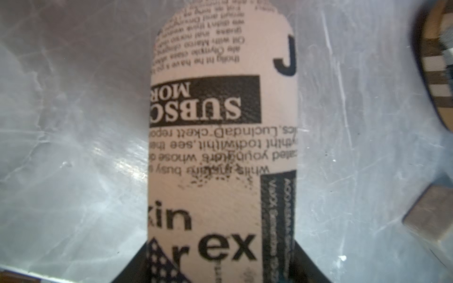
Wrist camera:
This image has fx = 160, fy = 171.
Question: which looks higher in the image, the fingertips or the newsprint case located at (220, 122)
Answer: The newsprint case located at (220, 122).

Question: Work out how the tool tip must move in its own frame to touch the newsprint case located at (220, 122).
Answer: 0.1 cm left; 6.7 cm up; 0.9 cm back.

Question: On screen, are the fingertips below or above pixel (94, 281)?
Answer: Above.

